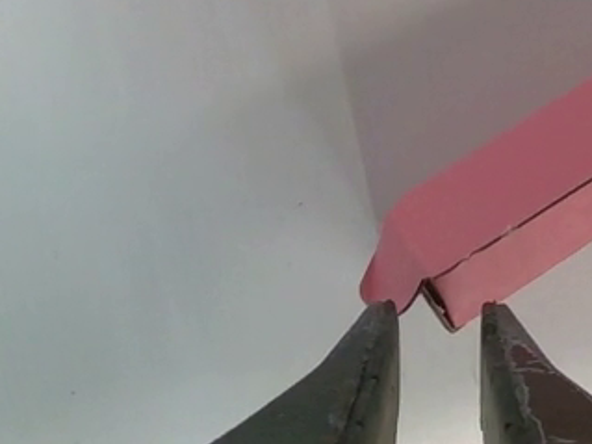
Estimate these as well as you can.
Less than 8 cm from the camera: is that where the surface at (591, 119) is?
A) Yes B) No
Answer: B
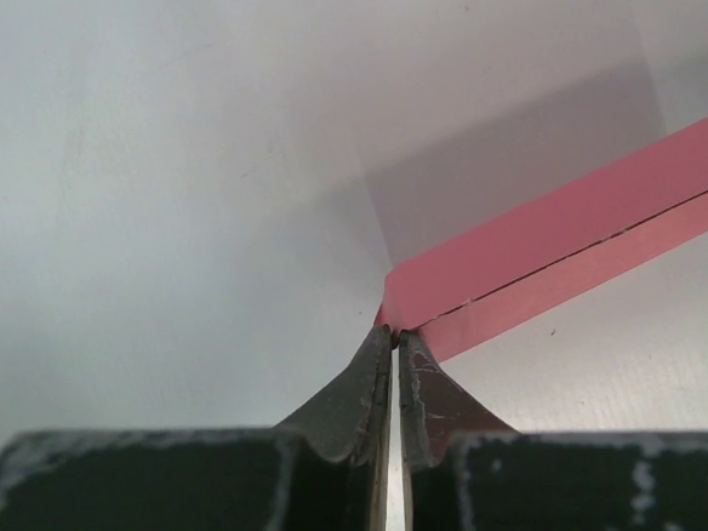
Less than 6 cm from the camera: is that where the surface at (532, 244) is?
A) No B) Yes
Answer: A
